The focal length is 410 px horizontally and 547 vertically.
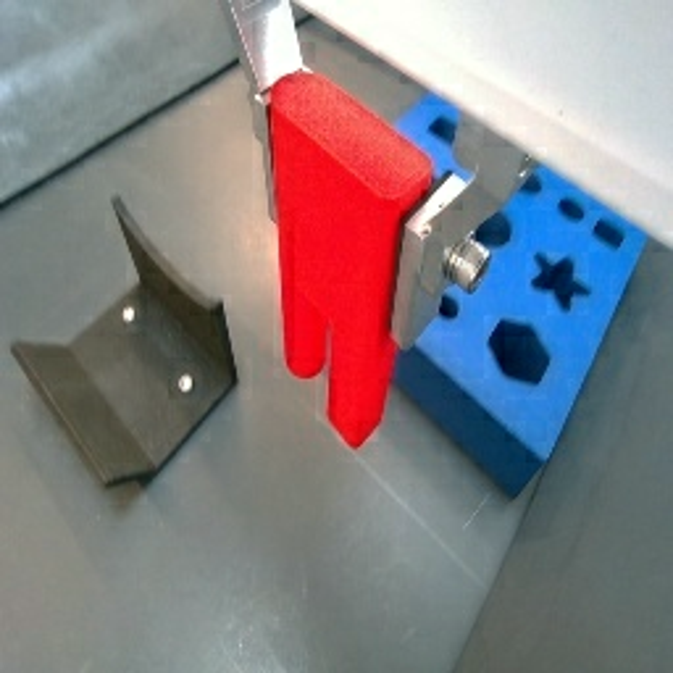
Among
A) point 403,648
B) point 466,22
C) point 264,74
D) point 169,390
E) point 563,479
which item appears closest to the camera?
point 466,22

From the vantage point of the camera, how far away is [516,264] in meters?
0.322

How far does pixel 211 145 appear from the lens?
463mm

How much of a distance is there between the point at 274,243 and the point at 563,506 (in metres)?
0.286

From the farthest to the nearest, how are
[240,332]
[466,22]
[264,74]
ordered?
[240,332], [264,74], [466,22]

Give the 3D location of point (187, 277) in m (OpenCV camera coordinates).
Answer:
(-0.128, -0.040, 0.373)

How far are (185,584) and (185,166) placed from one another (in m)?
0.324

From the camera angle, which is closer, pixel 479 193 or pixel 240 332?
pixel 479 193

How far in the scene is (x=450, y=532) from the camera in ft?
0.908

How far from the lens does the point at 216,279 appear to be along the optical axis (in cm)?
37.3

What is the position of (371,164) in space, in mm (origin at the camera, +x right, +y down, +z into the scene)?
(12, -35, 110)

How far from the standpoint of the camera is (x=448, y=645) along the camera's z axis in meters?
0.246

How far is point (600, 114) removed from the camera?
62 mm

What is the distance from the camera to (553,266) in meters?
0.327

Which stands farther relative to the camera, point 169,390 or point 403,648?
point 169,390

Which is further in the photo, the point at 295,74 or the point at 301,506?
the point at 301,506

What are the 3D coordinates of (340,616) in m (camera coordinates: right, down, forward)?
(0.007, 0.130, 0.251)

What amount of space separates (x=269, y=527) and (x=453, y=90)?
0.802 ft

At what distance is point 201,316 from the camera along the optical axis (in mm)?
291

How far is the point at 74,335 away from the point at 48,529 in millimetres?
123

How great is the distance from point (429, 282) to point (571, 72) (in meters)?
0.053

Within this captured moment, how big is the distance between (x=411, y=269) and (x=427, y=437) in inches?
8.53

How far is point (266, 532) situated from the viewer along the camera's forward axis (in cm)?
27.3
